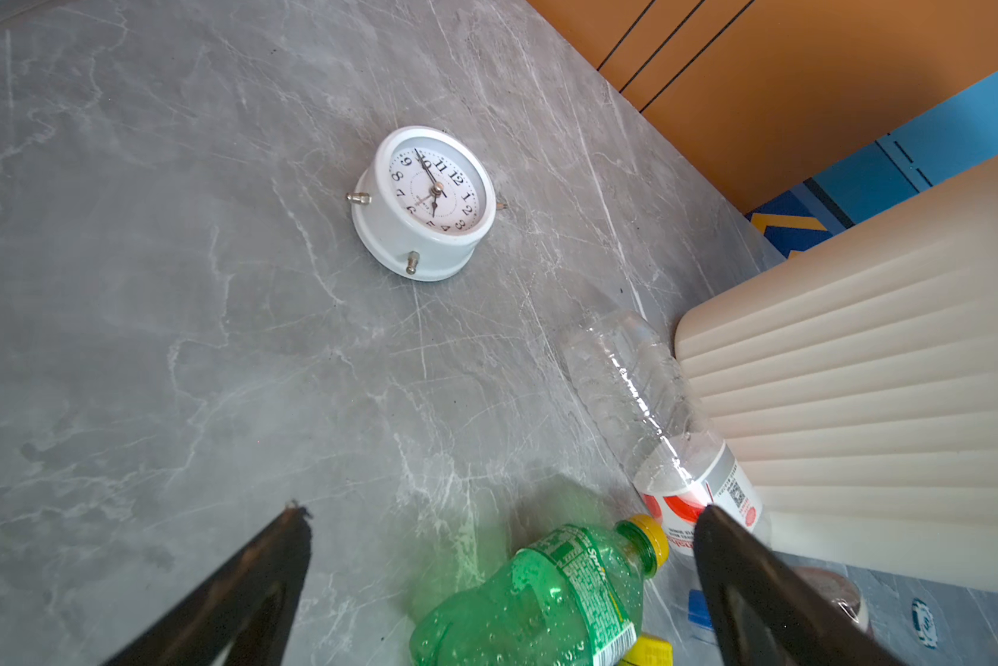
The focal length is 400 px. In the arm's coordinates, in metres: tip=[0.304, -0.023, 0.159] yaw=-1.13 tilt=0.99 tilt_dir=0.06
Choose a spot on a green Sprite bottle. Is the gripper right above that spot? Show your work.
Green Sprite bottle: pixel (540, 602)
Spot straight below the gripper: (361, 513)
Gap right in the image: about 0.077 m
Gap up in the image: about -0.035 m
Image right, in the arm's axes = (cos(yaw), sin(yaw)) = (cos(-1.13), sin(-1.13)) = (0.427, -0.904)
Image up, in the arm's axes = (-sin(yaw), cos(yaw)) = (0.904, 0.427)
Move = gap right * image right + gap up * image up = 0.077 * (0.427, -0.904) + (-0.035) * (0.904, 0.427) = (0.001, -0.085) m
Target = tip + move = (0.304, -0.023) + (0.001, -0.085) = (0.305, -0.108) m
Length of the move = sqrt(0.001^2 + (-0.085)^2) = 0.085 m
Lined up (within 0.02 m)? 0.085 >= 0.02, so no
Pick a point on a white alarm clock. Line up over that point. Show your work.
White alarm clock: pixel (427, 200)
Spot straight below the gripper: (361, 513)
Gap right in the image: about 0.010 m
Gap up in the image: about 0.166 m
Image right, in the arm's axes = (cos(yaw), sin(yaw)) = (cos(-1.13), sin(-1.13)) = (0.427, -0.904)
Image up, in the arm's axes = (-sin(yaw), cos(yaw)) = (0.904, 0.427)
Move = gap right * image right + gap up * image up = 0.010 * (0.427, -0.904) + 0.166 * (0.904, 0.427) = (0.154, 0.062) m
Target = tip + move = (0.304, -0.023) + (0.154, 0.062) = (0.458, 0.039) m
Length of the move = sqrt(0.154^2 + 0.062^2) = 0.166 m
Already lined up (within 0.02 m)? 0.166 >= 0.02, so no
